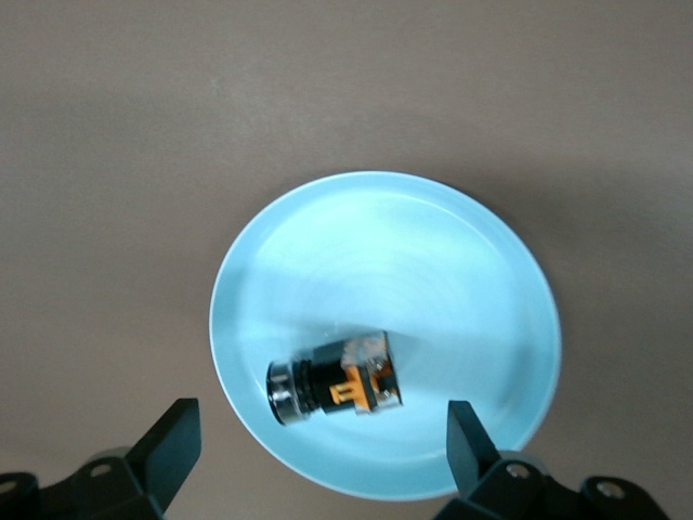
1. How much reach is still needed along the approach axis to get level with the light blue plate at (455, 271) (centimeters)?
5.6 cm
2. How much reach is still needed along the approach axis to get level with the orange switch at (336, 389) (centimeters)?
4.4 cm
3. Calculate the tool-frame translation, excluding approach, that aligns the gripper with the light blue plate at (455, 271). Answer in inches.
2.5 in right, 2.1 in up
